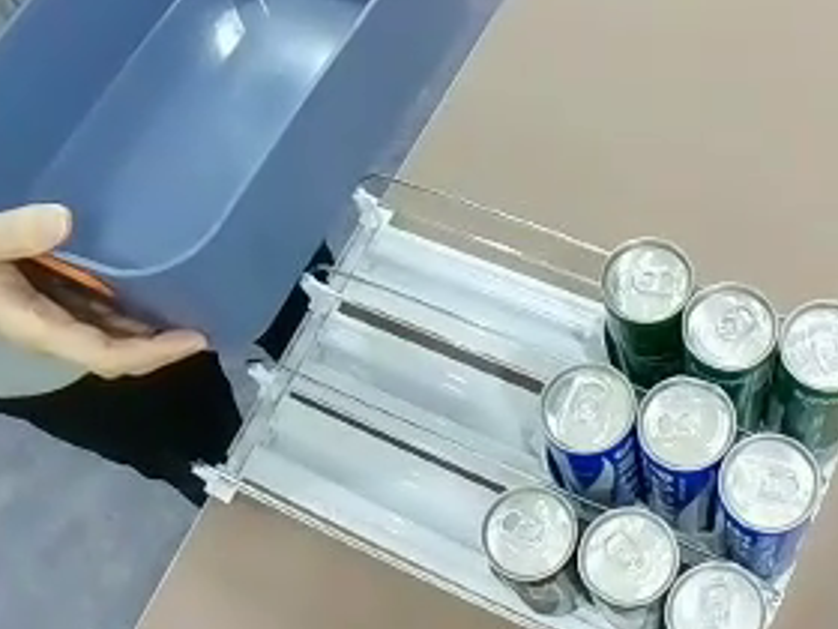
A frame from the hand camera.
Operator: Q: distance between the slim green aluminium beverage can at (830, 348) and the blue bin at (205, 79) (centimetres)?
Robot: 38.1 cm.
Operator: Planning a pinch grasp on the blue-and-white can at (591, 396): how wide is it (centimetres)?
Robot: 4.7 cm.
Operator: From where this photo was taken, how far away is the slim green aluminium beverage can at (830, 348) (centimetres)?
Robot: 54.5 cm.
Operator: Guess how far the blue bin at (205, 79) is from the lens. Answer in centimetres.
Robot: 59.7 cm.
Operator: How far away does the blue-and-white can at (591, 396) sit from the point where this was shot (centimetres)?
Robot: 56.1 cm.
